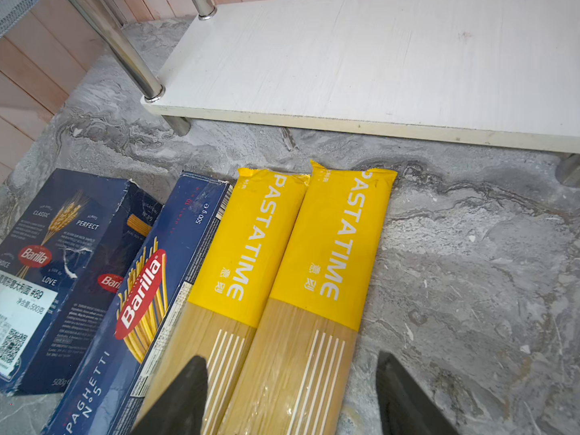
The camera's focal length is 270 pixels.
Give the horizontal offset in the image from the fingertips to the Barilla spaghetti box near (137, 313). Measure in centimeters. Left 14.6 cm.
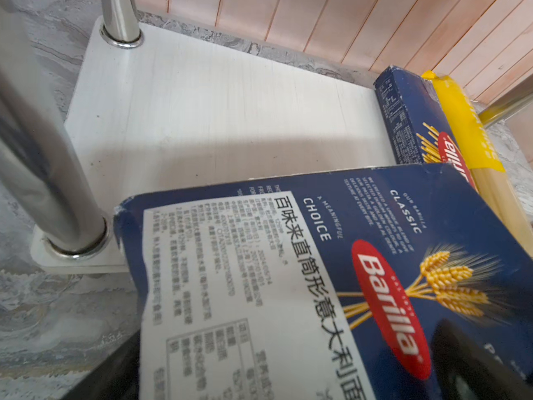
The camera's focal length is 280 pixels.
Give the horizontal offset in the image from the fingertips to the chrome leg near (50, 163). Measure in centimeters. Left 7.8 cm.
